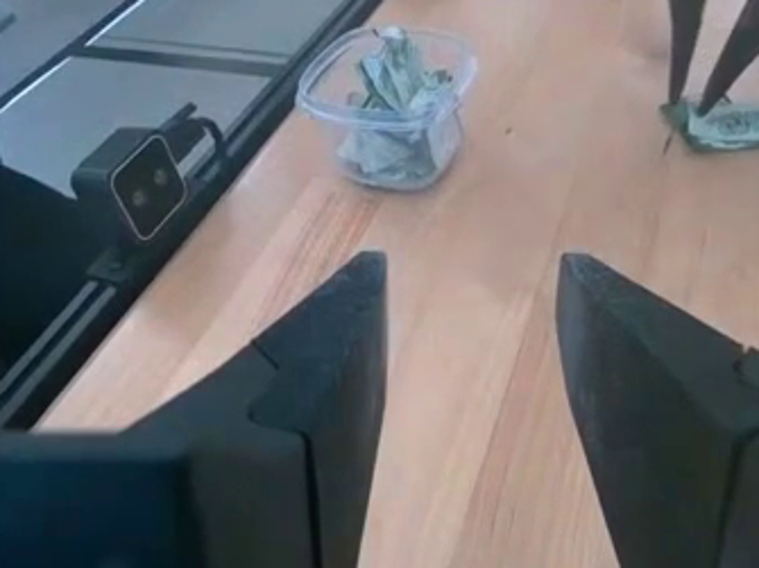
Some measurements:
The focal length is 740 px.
Operator: Sighting down the gripper, is the dish seen at (x=388, y=109) within 2.3cm of that line? Write 1 for yes and 0 for no.
Robot: 0
Operator: Relative to the gripper, how far over to the left or right is the sachet seen at (x=739, y=127)? Round it.
Robot: right: 17cm
